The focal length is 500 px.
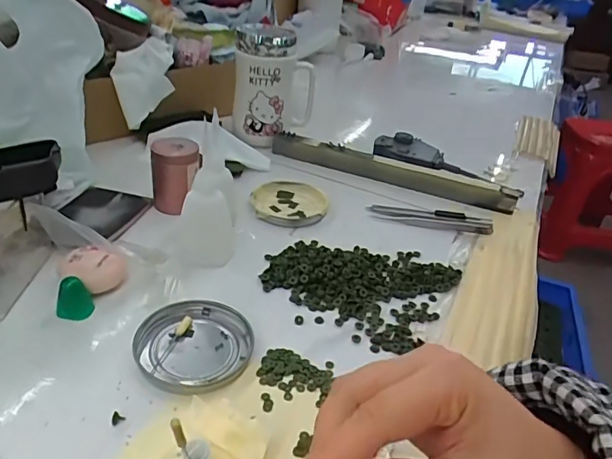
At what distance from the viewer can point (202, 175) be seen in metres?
0.42

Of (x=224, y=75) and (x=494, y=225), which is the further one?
(x=224, y=75)

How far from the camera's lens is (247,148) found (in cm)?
61.9

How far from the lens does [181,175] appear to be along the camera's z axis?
0.47 meters

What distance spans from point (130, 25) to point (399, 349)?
0.51 metres

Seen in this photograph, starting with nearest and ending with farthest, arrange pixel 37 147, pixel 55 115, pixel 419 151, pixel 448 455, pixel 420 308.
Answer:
pixel 448 455 < pixel 37 147 < pixel 420 308 < pixel 55 115 < pixel 419 151

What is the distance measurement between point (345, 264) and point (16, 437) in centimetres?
26.0

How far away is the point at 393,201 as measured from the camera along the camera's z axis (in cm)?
56.6

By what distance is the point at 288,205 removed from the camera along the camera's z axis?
53.1 cm

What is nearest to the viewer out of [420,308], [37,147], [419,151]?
[37,147]

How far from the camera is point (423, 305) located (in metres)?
0.41

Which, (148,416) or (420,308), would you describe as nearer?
(148,416)

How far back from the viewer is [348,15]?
1.10m

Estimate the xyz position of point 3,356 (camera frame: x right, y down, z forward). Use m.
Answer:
(-0.199, 0.084, 0.328)

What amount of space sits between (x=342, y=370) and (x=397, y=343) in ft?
0.16

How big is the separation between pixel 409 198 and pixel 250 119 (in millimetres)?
222

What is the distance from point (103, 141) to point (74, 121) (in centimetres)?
10.9

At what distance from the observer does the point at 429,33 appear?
167.0 centimetres

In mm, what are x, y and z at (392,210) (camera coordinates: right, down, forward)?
(94, -21, 544)

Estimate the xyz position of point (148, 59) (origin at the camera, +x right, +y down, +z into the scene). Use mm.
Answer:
(-184, -199, 582)

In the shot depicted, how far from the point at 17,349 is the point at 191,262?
14.3 centimetres

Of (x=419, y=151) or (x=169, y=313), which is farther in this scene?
(x=419, y=151)

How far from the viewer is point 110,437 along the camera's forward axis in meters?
0.29
